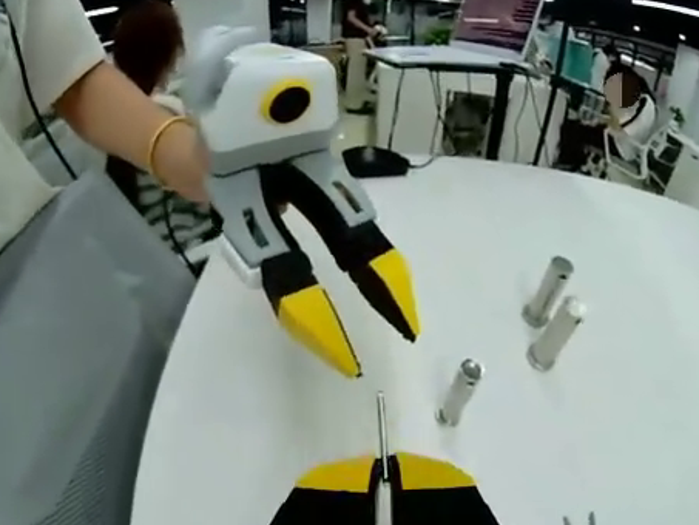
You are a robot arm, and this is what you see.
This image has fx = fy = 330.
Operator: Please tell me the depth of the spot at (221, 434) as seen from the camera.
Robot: Looks like 191 millimetres.
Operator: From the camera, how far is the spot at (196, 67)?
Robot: 137 millimetres from the camera.
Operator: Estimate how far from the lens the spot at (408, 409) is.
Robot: 201 millimetres or so.
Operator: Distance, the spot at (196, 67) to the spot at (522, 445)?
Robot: Best guess: 300 millimetres.
